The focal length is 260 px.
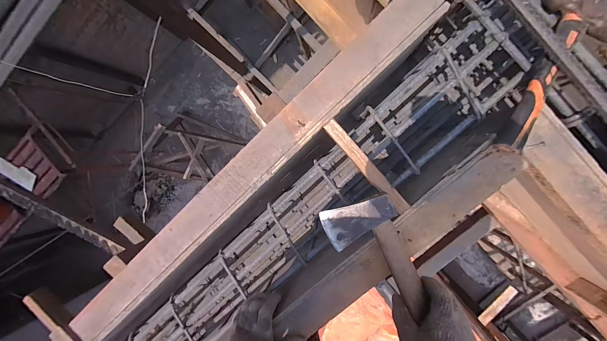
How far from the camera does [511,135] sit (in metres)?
0.382

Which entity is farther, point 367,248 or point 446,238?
point 446,238

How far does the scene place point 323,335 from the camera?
2.024 meters

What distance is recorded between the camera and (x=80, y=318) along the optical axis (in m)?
0.543

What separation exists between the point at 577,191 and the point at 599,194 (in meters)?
0.030

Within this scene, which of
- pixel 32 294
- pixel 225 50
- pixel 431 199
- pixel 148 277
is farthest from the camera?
pixel 225 50

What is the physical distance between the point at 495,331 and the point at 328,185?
2.085 metres

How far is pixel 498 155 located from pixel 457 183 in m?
0.075

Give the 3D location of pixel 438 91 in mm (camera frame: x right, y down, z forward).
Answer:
(240, -140, 459)

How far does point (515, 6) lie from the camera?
37.0 cm

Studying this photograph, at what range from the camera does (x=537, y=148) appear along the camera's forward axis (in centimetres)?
40.0

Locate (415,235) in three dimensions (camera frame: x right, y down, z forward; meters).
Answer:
(0.193, 0.113, 0.446)

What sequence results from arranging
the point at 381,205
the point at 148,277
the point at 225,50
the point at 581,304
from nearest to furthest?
the point at 381,205
the point at 148,277
the point at 581,304
the point at 225,50

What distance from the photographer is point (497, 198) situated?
75.9 cm

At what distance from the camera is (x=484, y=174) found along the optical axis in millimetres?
418

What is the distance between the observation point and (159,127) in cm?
224.1

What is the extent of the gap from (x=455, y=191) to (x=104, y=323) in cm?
73.5

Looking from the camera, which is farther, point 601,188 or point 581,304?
point 581,304

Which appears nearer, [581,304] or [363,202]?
[363,202]

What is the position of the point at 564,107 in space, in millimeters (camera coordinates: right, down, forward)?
(428, -104, 424)

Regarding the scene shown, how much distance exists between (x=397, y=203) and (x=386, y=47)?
0.256 meters

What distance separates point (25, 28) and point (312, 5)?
2.428 meters

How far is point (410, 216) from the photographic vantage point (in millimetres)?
442
